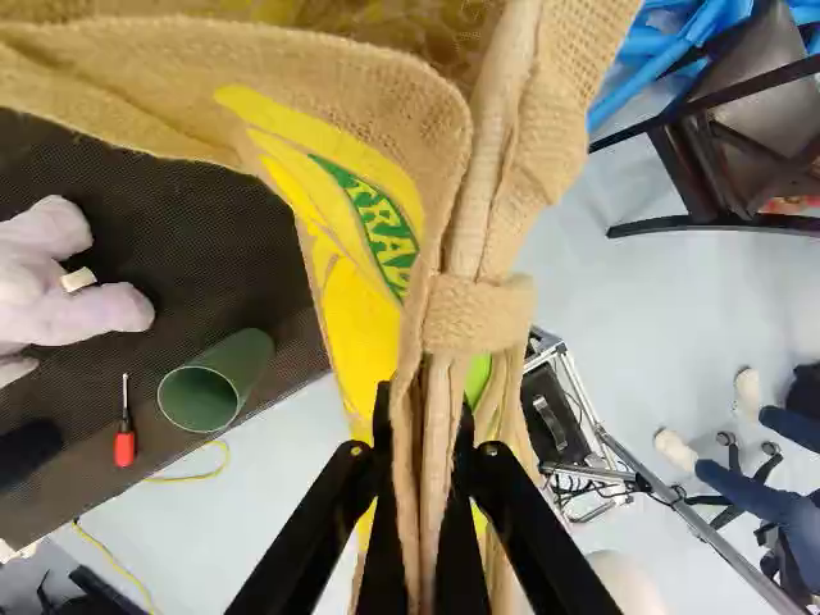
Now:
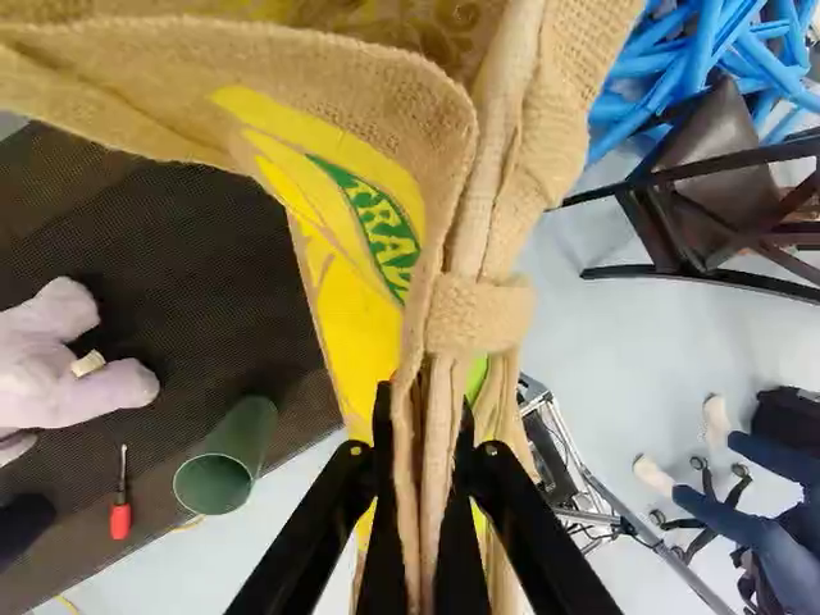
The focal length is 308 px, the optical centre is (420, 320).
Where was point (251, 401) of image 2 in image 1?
[247, 332]
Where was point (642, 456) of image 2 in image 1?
[665, 429]
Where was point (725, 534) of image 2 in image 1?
[751, 511]
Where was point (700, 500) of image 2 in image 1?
[725, 475]
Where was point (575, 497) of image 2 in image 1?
[588, 458]
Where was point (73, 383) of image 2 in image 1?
[63, 298]
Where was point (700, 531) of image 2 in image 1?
[724, 507]
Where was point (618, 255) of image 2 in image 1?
[649, 208]
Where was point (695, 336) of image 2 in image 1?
[730, 303]
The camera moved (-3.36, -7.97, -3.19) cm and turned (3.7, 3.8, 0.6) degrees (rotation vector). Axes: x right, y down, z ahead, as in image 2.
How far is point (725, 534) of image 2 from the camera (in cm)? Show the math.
Same point in image 1: (751, 511)
Lens distortion: too large to triangulate
Estimated depth ≈ 119.7 cm
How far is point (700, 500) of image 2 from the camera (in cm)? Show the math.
Same point in image 1: (725, 475)
Lens distortion: too large to triangulate
Estimated depth ≈ 132.4 cm
